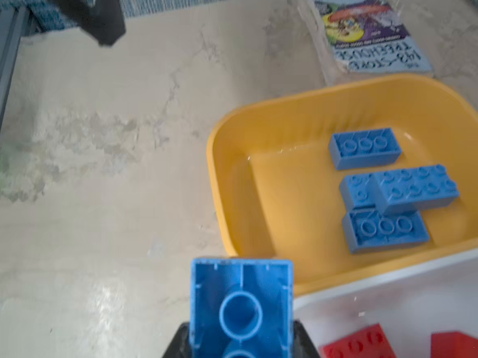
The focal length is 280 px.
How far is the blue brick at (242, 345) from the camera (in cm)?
8.2
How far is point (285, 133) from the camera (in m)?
0.295
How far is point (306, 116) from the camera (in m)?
0.284
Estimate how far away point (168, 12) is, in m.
0.452
